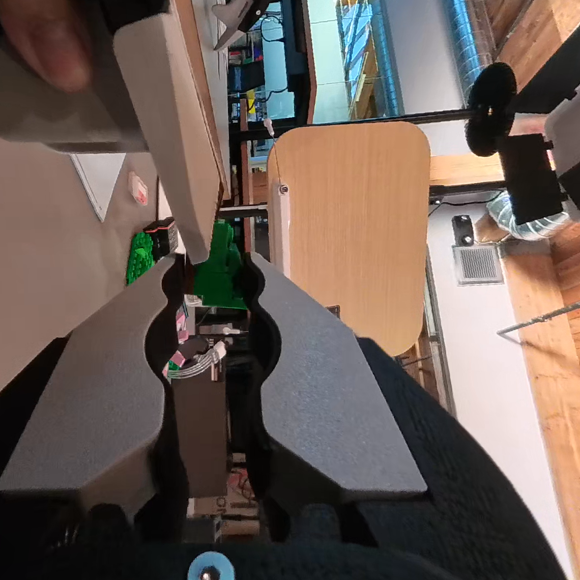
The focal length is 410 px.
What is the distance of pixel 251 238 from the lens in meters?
2.142

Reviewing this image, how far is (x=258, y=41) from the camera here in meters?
4.421

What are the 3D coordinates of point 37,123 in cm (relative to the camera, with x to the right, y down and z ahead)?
(-6.8, -4.5, 9.9)

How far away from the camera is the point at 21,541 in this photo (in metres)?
0.051

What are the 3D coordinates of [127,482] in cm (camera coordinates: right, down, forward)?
(-2.7, 3.2, 6.4)

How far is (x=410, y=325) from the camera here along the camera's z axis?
67.5cm

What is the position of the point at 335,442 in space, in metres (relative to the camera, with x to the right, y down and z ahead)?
(0.007, 0.026, 0.073)

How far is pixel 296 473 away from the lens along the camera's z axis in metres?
0.069

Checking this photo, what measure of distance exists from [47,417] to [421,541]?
64 millimetres

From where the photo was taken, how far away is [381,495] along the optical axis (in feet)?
0.219

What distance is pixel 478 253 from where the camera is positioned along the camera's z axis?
4336 millimetres

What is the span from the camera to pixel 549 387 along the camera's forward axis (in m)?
3.993

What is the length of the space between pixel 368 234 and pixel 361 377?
54.3cm

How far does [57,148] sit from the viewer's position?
5.21 inches
